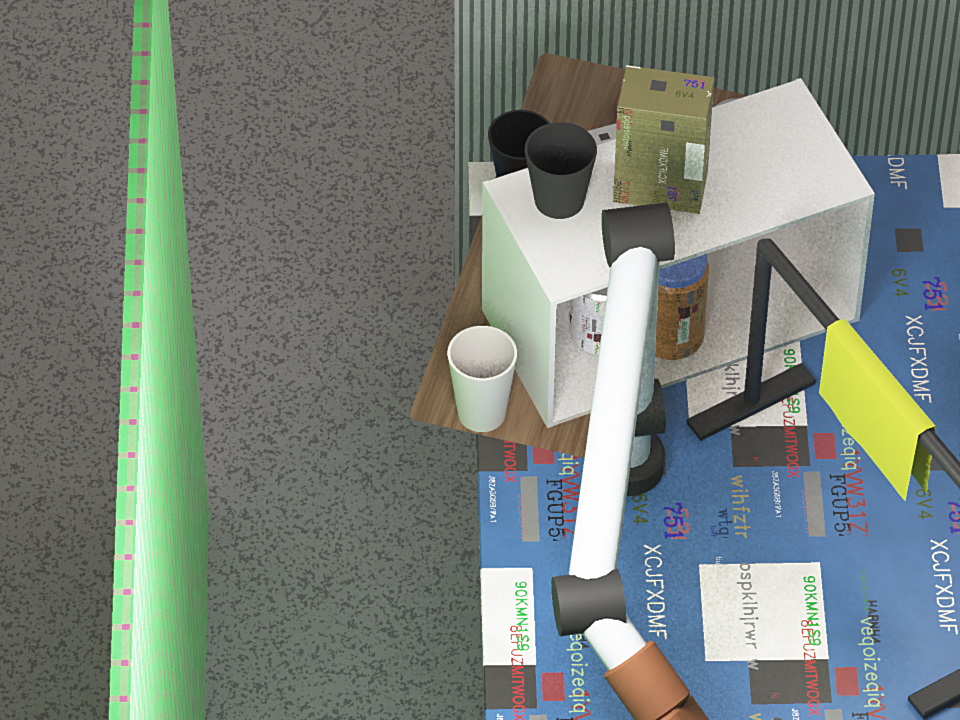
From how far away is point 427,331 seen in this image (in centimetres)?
587.6

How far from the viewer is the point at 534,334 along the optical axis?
478.0 centimetres

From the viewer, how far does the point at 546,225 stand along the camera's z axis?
474.3 cm

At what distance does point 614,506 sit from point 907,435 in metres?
0.339

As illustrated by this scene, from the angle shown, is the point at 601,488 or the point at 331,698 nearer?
the point at 601,488

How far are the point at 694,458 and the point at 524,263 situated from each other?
1.032ft

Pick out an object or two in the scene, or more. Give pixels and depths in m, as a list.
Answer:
- cup (560, 167): 4.765 m

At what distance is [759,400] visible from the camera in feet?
15.970

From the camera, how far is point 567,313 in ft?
16.247

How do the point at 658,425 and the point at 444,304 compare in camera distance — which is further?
the point at 444,304

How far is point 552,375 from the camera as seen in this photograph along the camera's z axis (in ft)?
15.686

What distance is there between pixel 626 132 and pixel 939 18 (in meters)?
0.853

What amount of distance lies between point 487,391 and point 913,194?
25.21 inches

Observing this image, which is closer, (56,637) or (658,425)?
(658,425)

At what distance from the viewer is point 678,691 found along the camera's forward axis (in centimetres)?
437.2

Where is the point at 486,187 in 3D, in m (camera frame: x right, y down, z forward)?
(0.007, -0.196, 4.776)

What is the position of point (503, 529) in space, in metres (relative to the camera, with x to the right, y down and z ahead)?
(0.027, 0.192, 4.768)

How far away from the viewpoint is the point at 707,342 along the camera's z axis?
4926 millimetres
